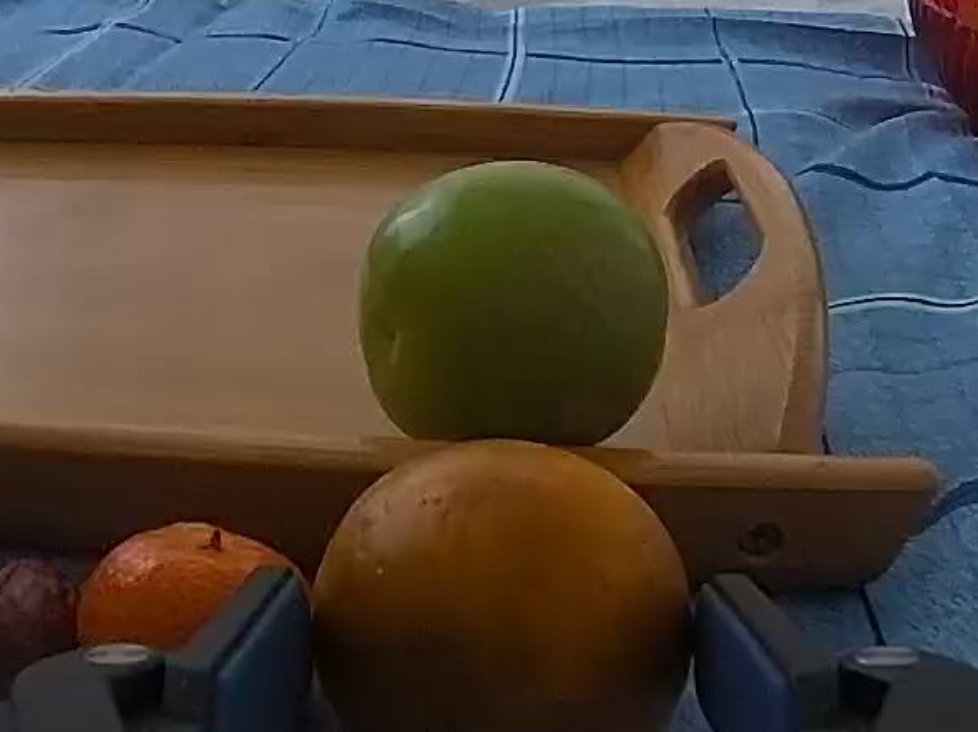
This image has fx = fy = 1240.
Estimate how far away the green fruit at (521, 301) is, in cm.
23.3
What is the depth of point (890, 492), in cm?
21.2
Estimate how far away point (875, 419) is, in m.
0.276
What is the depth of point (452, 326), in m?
0.221
